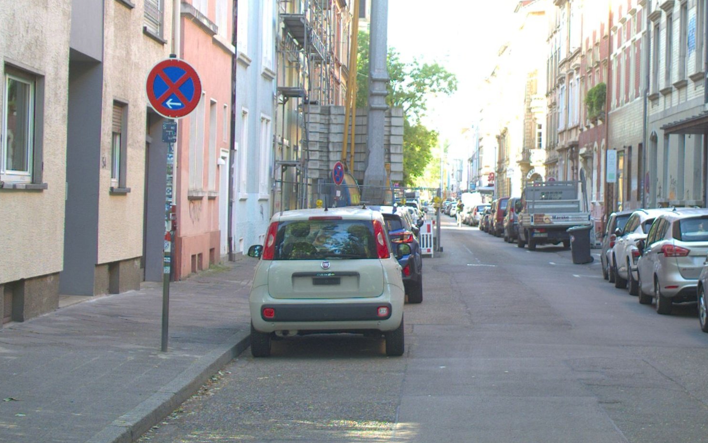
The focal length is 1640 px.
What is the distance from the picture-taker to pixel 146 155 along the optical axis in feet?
82.6

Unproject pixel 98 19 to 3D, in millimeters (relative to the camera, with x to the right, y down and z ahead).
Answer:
(-3334, -2618, 21419)

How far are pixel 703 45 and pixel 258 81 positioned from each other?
46.9ft

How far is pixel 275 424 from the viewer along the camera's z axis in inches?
466

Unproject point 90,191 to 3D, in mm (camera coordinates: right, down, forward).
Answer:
(-3661, -412, 22817)

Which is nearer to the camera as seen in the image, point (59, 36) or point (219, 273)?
point (59, 36)

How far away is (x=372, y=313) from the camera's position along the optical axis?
16.7 m

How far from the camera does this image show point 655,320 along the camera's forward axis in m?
22.8

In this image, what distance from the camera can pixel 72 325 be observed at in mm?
18066

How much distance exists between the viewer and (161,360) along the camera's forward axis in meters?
15.0

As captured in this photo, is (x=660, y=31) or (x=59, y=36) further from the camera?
(x=660, y=31)

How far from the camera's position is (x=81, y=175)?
22.7 metres

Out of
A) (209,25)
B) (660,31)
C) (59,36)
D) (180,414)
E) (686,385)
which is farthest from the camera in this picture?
(660,31)

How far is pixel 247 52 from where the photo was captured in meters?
37.4

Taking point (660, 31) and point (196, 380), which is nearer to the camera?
point (196, 380)

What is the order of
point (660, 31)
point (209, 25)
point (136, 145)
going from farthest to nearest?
point (660, 31), point (209, 25), point (136, 145)

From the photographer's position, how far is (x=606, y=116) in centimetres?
7179

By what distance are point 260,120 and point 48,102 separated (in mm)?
22180

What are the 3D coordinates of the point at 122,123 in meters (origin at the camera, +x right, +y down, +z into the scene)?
(-3.28, -1.39, 23.33)

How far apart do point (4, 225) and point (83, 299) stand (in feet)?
15.0

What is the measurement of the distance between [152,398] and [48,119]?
24.3 feet

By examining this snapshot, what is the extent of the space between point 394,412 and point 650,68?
49.7m

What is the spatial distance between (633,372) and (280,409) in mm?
4205
